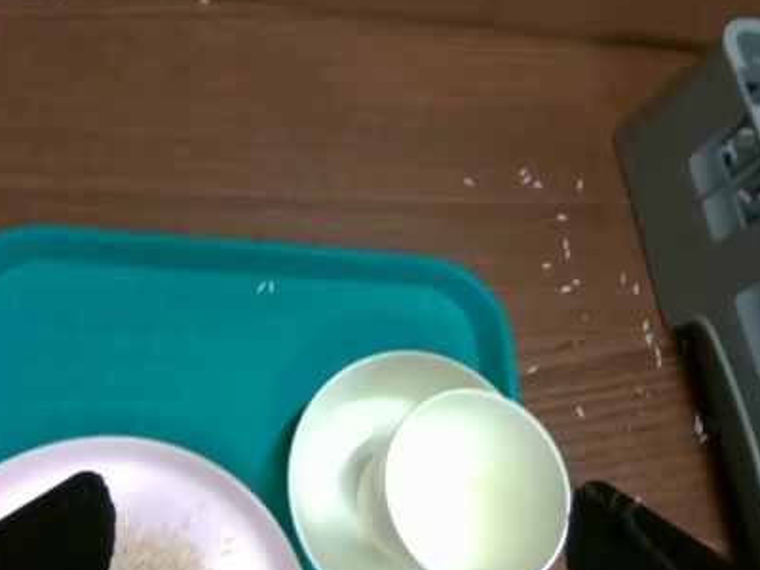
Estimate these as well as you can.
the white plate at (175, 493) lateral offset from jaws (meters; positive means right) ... -0.077
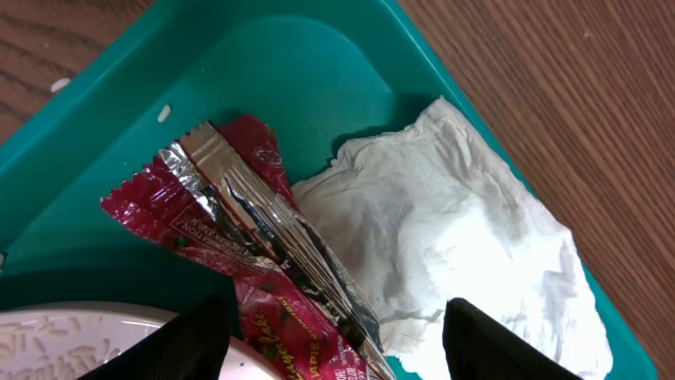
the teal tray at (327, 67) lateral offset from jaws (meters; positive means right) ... -0.003
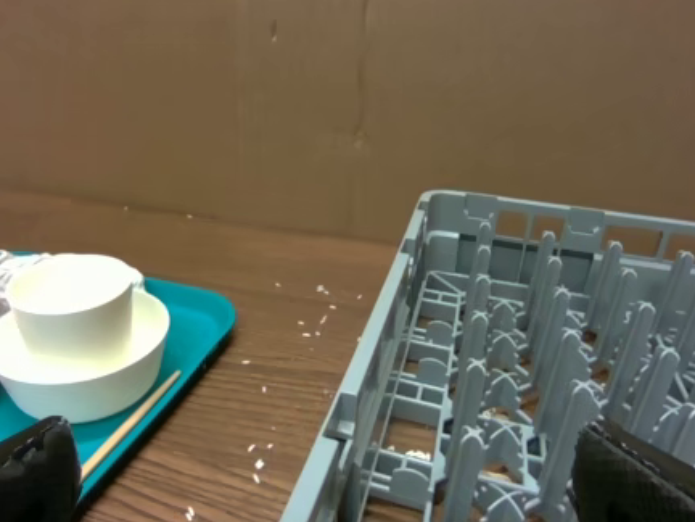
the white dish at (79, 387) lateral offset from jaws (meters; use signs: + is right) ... -0.150
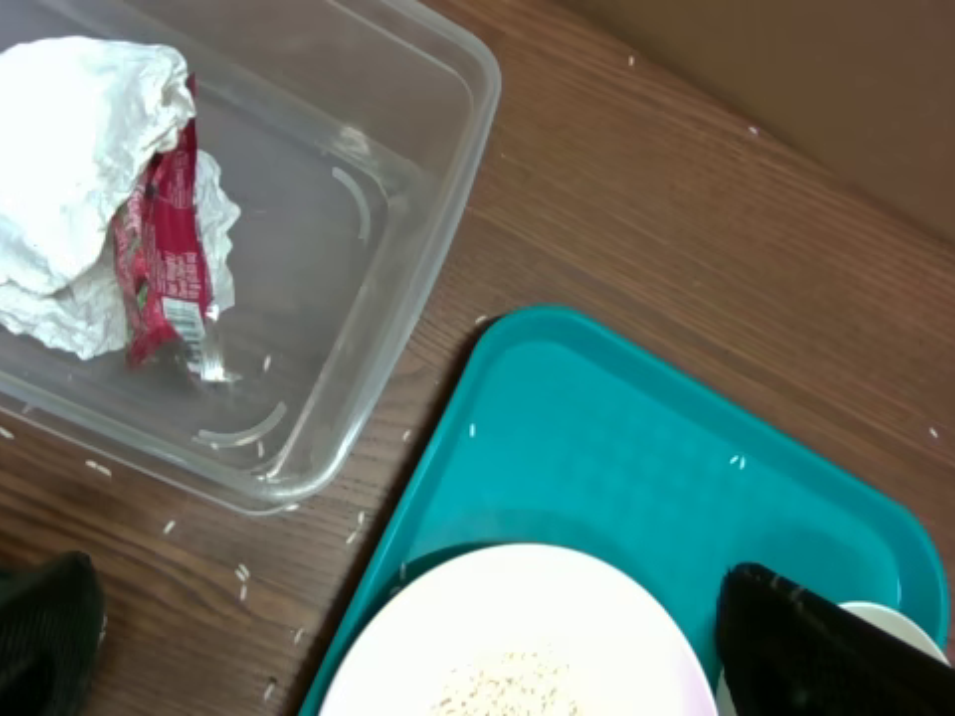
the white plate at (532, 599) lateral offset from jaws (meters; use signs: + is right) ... +0.054
